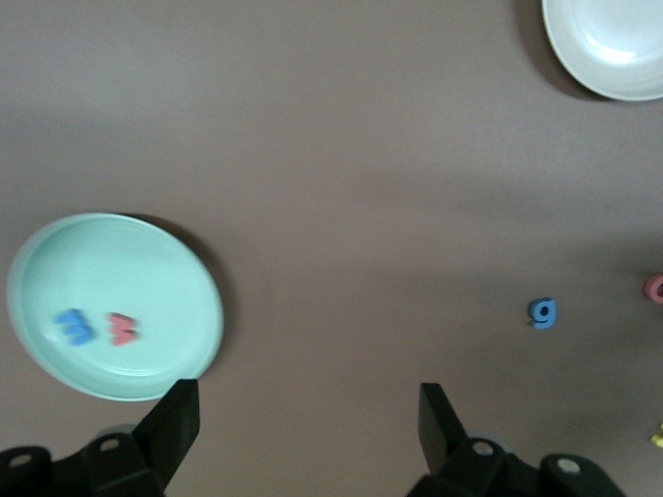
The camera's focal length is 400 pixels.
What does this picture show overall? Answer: A view down onto a greyish-brown surface with a mint-green plate holding a blue and a red character, part of a white dish, a few more small colourful pieces, and black gripper parts at the bottom edge.
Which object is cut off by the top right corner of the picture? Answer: A white plate or shallow dish
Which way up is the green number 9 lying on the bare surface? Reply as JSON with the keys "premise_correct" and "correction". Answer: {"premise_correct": false, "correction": "The 9 on the bare surface is blue, not green."}
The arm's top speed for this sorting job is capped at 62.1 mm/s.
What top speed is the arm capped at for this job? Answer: 62.1 mm/s
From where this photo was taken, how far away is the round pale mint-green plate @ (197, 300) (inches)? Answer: 16.2
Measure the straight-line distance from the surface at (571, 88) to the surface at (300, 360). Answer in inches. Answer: 15.0
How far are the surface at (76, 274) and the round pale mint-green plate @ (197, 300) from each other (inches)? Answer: 4.8
